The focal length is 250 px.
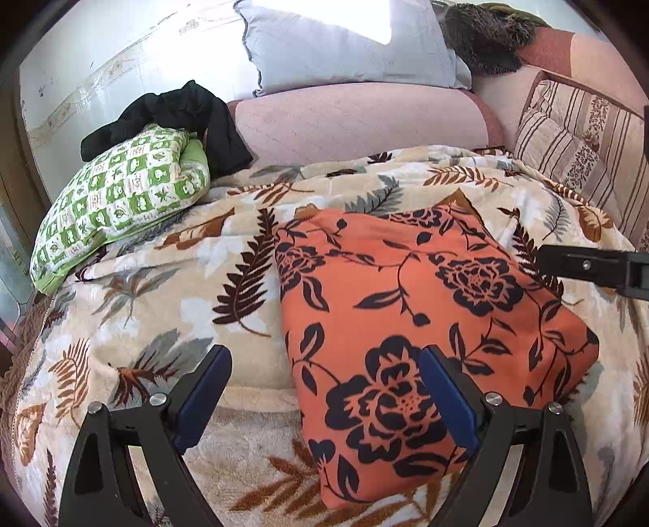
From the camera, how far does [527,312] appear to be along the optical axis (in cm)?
14.7

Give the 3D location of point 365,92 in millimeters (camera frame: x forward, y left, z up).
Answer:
(459, -99, 439)

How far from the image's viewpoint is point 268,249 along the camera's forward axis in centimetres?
32.0

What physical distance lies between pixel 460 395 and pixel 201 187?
0.462 metres

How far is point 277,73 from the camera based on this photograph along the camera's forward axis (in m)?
0.462

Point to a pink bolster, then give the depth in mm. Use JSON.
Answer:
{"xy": [357, 118], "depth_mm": 458}

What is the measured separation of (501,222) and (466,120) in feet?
1.206

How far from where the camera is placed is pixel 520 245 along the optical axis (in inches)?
10.79

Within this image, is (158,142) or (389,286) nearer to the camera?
(389,286)

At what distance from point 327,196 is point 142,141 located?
402 mm

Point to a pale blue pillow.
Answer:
[345,45]

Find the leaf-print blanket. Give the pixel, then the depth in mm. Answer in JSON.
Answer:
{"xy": [154, 292], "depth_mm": 288}

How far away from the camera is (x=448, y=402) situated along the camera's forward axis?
7.8cm

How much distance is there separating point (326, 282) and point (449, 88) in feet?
2.369

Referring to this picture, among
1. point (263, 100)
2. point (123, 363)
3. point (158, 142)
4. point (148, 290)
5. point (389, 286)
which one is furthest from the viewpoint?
point (263, 100)

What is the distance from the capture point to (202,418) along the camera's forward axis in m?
0.073

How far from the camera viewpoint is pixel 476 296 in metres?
0.170

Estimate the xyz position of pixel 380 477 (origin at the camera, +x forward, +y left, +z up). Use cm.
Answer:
(9.1, -2.8, -9.7)

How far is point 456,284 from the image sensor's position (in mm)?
178

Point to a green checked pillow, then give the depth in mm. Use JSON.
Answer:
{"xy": [118, 199], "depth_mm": 315}

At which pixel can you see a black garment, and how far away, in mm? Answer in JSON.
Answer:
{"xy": [187, 114], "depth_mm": 411}

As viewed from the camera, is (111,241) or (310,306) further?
(111,241)
